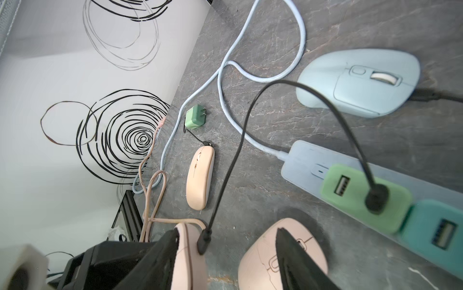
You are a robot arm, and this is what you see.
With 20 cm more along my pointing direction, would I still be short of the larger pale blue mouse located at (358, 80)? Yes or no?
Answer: No
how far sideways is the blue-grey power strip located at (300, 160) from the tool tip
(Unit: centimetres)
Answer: 7.7 cm to the right
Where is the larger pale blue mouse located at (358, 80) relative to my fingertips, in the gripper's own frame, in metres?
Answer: 0.121 m to the right; 0.070 m up; 0.098 m forward
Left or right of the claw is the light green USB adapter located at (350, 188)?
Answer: Right
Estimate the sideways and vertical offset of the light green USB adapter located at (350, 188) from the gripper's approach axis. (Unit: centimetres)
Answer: 7.6 cm to the right; 2.0 cm up
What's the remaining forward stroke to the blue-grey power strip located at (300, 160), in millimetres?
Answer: About 84 mm
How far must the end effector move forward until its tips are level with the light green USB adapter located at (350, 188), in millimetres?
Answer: About 16 mm
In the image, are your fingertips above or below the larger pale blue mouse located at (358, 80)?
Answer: Below
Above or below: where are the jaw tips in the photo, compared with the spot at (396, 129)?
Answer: Below
